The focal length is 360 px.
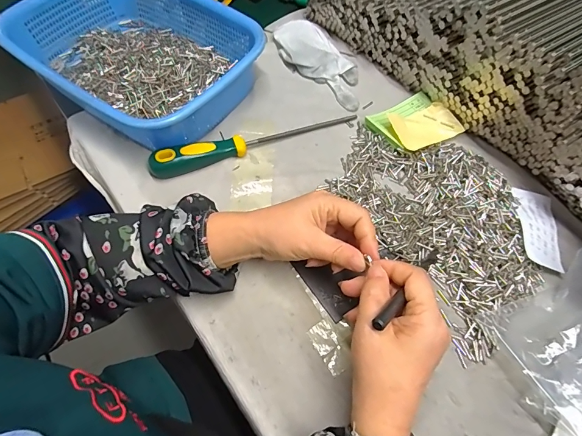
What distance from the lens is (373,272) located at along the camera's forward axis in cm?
27.5

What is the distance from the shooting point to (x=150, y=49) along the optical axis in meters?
0.480

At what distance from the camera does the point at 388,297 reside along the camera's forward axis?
0.257 metres

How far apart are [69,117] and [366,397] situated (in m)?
0.452

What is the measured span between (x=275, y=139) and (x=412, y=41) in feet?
0.668

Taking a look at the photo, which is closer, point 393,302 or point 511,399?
point 393,302

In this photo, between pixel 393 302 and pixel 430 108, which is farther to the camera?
pixel 430 108

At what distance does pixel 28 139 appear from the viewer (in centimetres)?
76.4

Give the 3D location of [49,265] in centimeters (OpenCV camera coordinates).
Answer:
(-19.3, 3.8, 28.6)

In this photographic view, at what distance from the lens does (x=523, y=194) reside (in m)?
0.396

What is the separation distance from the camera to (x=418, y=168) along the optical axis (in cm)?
41.0

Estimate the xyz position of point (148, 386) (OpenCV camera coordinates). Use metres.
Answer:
(-0.163, 0.194, 0.411)

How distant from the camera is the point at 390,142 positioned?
0.414 metres

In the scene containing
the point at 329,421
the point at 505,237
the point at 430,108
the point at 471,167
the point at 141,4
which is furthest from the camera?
the point at 141,4

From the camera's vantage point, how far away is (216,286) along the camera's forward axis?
30.9 centimetres

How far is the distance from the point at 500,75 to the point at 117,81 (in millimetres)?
442

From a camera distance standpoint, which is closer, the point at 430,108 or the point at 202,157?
the point at 202,157

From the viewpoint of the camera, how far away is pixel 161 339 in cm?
54.3

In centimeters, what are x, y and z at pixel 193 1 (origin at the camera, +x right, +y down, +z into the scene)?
(-12.8, -28.5, 47.1)

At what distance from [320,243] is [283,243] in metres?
0.031

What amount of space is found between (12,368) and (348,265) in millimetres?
233

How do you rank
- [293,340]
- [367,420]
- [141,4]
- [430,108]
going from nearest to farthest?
[367,420]
[293,340]
[430,108]
[141,4]

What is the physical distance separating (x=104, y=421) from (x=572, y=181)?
46.0cm
